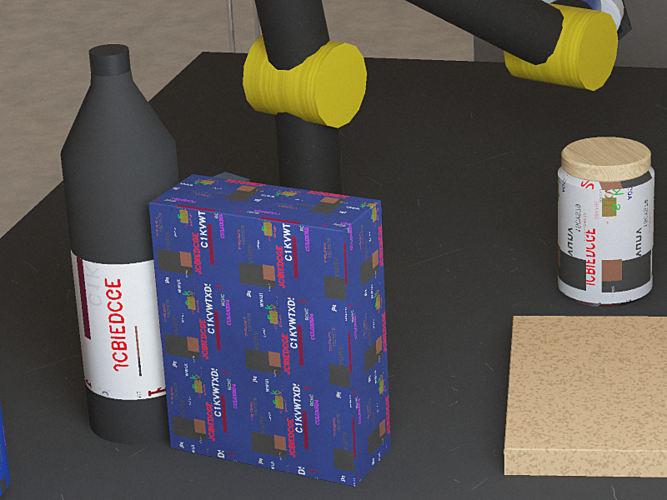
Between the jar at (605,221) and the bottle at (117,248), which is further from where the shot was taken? The jar
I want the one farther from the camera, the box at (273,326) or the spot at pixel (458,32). The spot at pixel (458,32)
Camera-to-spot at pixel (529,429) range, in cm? 148 cm
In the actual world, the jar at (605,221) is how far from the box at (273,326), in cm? 39 cm
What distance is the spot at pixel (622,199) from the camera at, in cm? 168 cm
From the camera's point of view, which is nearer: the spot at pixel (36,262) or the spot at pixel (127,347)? The spot at pixel (127,347)
